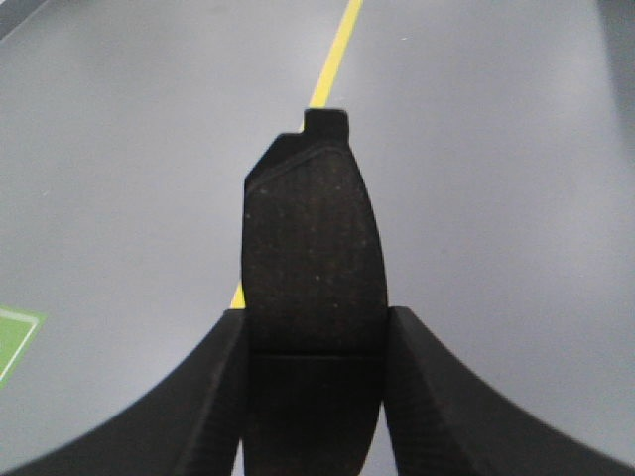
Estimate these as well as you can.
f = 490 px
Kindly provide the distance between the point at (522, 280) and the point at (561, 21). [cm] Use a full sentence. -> distance from the point at (522, 280) to the point at (561, 21) is roughly 137.3 centimeters
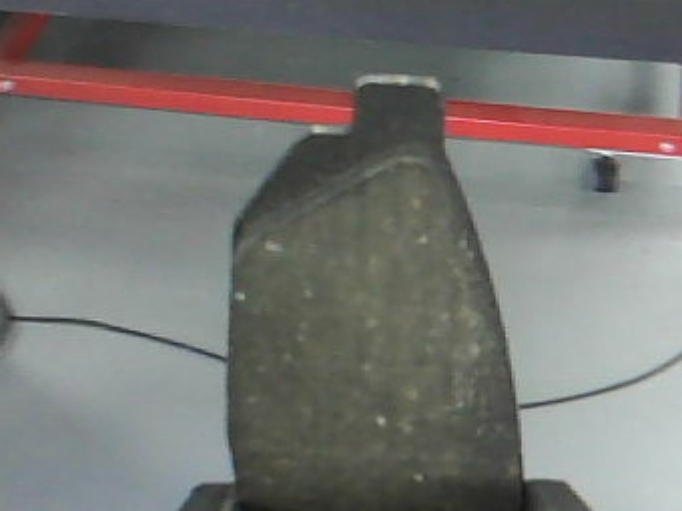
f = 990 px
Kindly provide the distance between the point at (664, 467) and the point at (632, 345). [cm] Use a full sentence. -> distance from the point at (664, 467) to the point at (632, 345) is roughly 19.5 centimeters
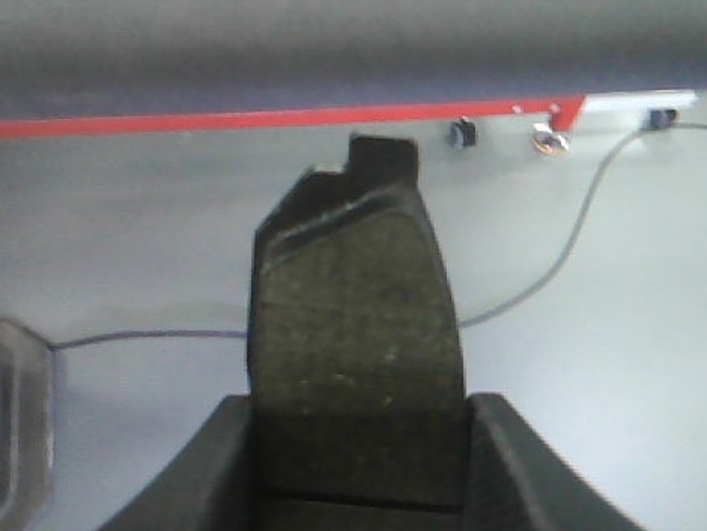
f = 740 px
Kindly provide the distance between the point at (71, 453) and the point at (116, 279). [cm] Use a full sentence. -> distance from the point at (71, 453) to the point at (116, 279) is roughly 32.2 centimeters
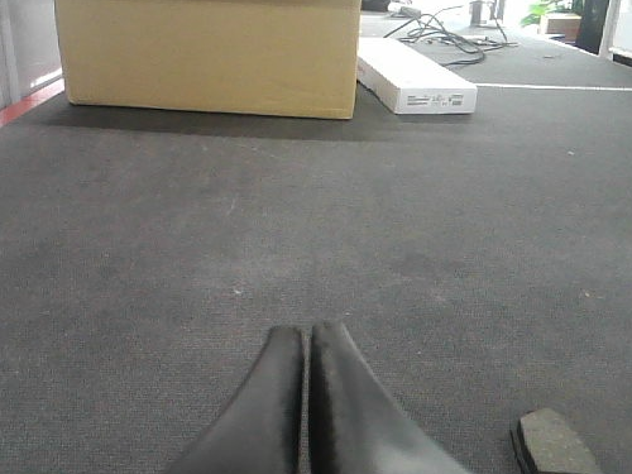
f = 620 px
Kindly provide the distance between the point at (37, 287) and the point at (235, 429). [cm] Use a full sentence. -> distance from the point at (37, 287) to the point at (235, 429) is roughly 44.1 centimeters
